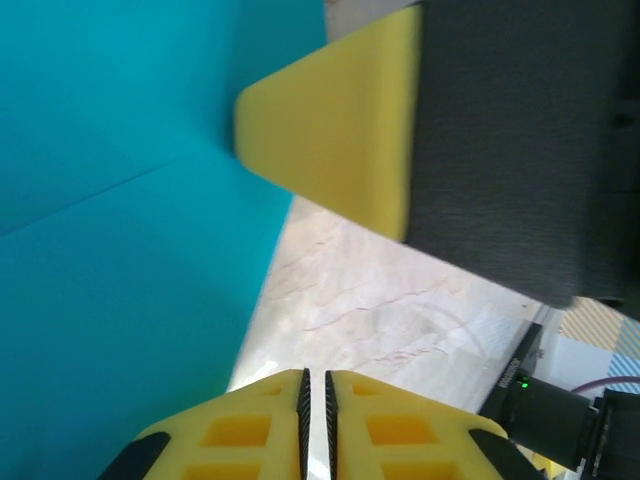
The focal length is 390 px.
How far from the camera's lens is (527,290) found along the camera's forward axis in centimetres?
6.4

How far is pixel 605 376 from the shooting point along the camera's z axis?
1.963 ft

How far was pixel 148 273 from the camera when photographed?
0.077 m

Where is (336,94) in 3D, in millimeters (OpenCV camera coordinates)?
(4, -23, 62)

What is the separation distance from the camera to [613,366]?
590 mm

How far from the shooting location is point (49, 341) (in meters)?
0.066

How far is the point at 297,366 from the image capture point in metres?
0.119

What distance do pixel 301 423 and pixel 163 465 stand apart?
0.095 feet

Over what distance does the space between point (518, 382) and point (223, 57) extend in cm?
38.6

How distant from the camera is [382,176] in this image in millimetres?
60

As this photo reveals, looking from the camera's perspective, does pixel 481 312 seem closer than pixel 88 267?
No

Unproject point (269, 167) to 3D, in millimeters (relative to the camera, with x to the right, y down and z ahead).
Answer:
(-9, -14, 75)

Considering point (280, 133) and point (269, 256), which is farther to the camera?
point (269, 256)

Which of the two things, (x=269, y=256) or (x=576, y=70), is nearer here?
(x=576, y=70)

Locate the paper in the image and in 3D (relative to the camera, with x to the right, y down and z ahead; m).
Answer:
[121, 251], at (-0.035, 0.002, 0.072)

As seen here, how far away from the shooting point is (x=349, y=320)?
136mm

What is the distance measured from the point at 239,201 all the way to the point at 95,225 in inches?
1.21

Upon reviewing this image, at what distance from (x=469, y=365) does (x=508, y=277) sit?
23.4 centimetres
